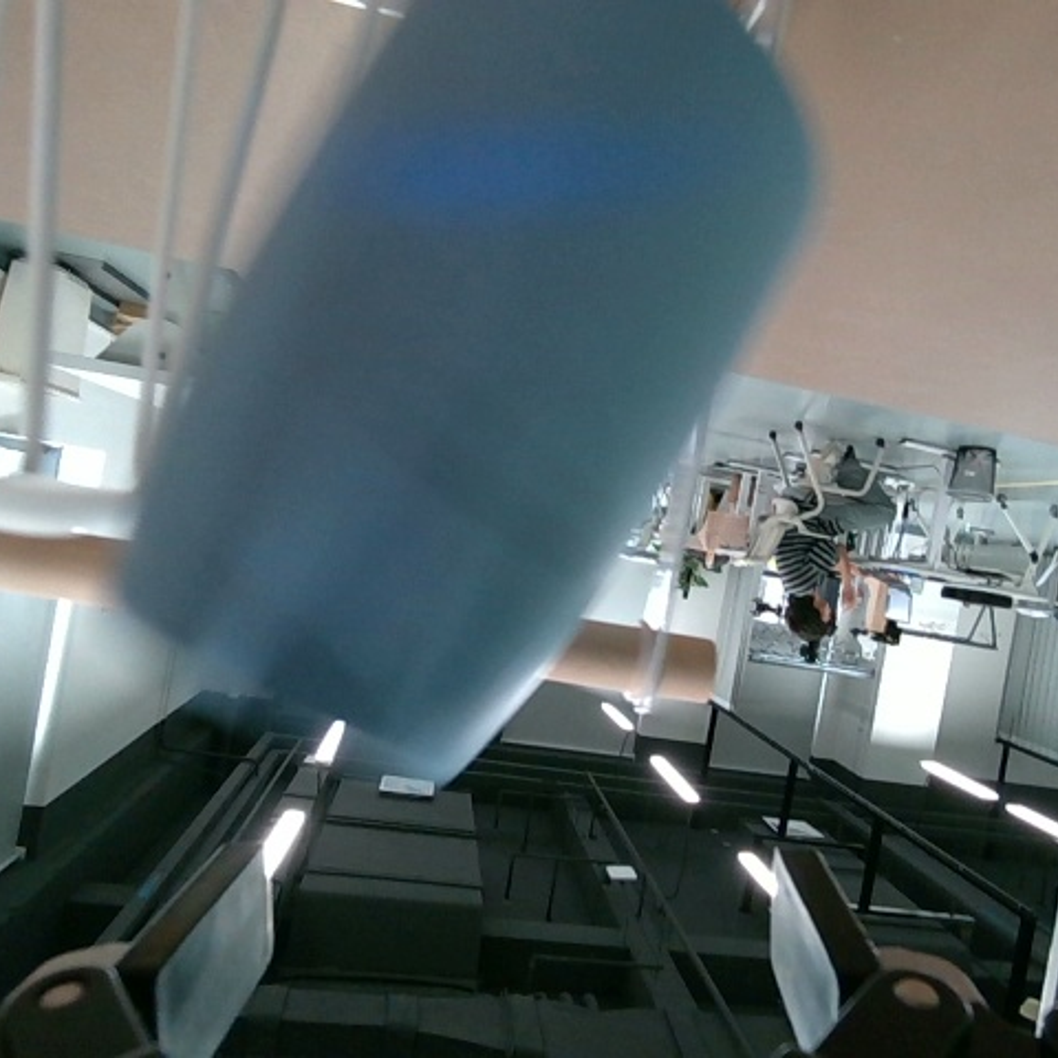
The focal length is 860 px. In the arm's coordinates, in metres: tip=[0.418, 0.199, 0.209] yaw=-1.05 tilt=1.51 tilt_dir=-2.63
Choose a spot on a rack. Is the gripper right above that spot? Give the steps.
Rack: pixel (45, 247)
Spot straight below the gripper: above the picture
Error right in the picture ≈ -0.245 m
Error up in the picture ≈ -0.203 m
Picture right, in the arm's axes = (cos(yaw), sin(yaw)) = (cos(-1.05), sin(-1.05)) = (0.498, -0.867)
Picture up, in the arm's axes = (-sin(yaw), cos(yaw)) = (0.867, 0.498)
Move = error right × picture right + error up × picture up = -0.245 × (0.498, -0.867) + (-0.203) × (0.867, 0.498) = (-0.298, 0.111) m
New position = tip + move = (0.418, 0.199) + (-0.298, 0.111) = (0.120, 0.310) m
Distance to move = √((-0.298)² + 0.111²) = 0.318 m
Lined up (within 0.02 m)? 0.318 ≥ 0.02, so no
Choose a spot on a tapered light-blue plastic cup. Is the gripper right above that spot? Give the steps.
Tapered light-blue plastic cup: pixel (474, 364)
Spot straight below the gripper: above the picture
Error right in the picture ≈ -0.016 m
Error up in the picture ≈ 0.062 m (as if seen from straight overhead; perspective puts the point's pixel below the landing spot)
Picture right, in the arm's axes = (cos(yaw), sin(yaw)) = (cos(-1.05), sin(-1.05)) = (0.498, -0.867)
Picture up, in the arm's axes = (-sin(yaw), cos(yaw)) = (0.867, 0.498)
Move = error right × picture right + error up × picture up = -0.016 × (0.498, -0.867) + 0.062 × (0.867, 0.498) = (0.046, 0.045) m
New position = tip + move = (0.418, 0.199) + (0.046, 0.045) = (0.464, 0.244) m
Distance to move = √(0.046² + 0.045²) = 0.064 m
Lined up (within 0.02 m)? 0.064 ≥ 0.02, so no
